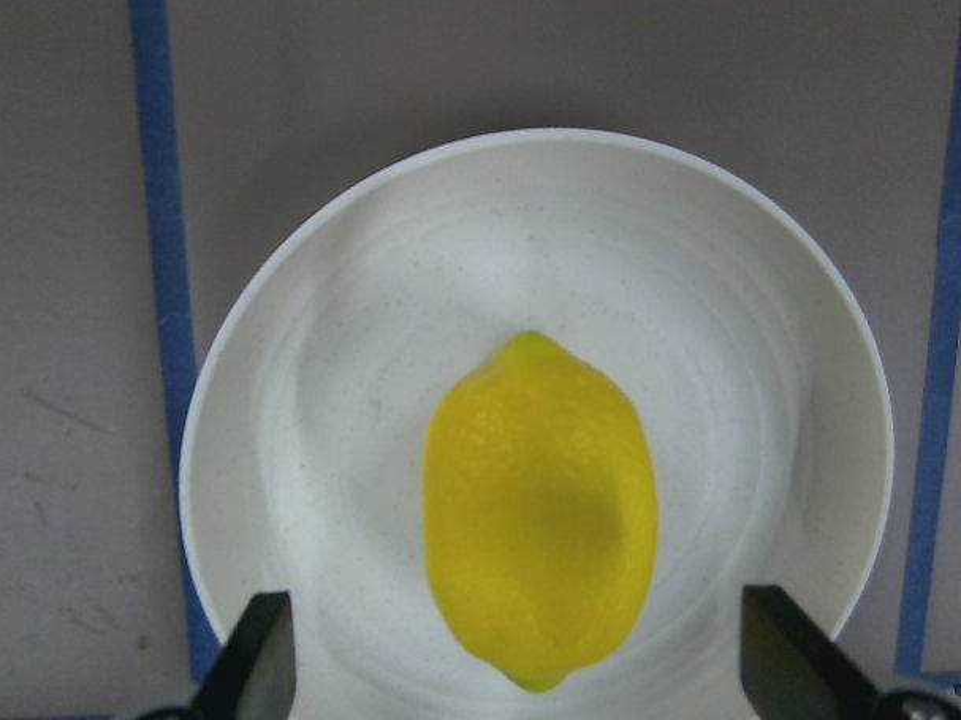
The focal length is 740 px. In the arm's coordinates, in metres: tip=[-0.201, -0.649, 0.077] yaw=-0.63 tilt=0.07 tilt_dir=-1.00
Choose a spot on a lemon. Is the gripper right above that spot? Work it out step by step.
Lemon: pixel (540, 507)
Spot straight below the gripper: (506, 584)
Error right in the image ≈ 0.008 m
Error up in the image ≈ 0.018 m
Image right, in the arm's axes = (cos(yaw), sin(yaw)) = (cos(-0.63), sin(-0.63)) = (0.808, -0.589)
Image up, in the arm's axes = (-sin(yaw), cos(yaw)) = (0.589, 0.808)
Move = error right * image right + error up * image up = 0.008 * (0.808, -0.589) + 0.018 * (0.589, 0.808) = (0.017, 0.010) m
Target = tip + move = (-0.201, -0.649) + (0.017, 0.010) = (-0.184, -0.639) m
Distance to move = sqrt(0.017^2 + 0.010^2) = 0.01972 m
Lined up (within 0.02 m)? 0.01972 < 0.02, so yes
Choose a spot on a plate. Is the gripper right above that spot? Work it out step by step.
Plate: pixel (610, 244)
Spot straight below the gripper: (506, 584)
Error right in the image ≈ 0.037 m
Error up in the image ≈ 0.077 m
Image right, in the arm's axes = (cos(yaw), sin(yaw)) = (cos(-0.63), sin(-0.63)) = (0.808, -0.589)
Image up, in the arm's axes = (-sin(yaw), cos(yaw)) = (0.589, 0.808)
Move = error right * image right + error up * image up = 0.037 * (0.808, -0.589) + 0.077 * (0.589, 0.808) = (0.075, 0.040) m
Target = tip + move = (-0.201, -0.649) + (0.075, 0.040) = (-0.126, -0.609) m
Distance to move = sqrt(0.075^2 + 0.040^2) = 0.085 m
Lined up (within 0.02 m)? 0.085 >= 0.02, so no
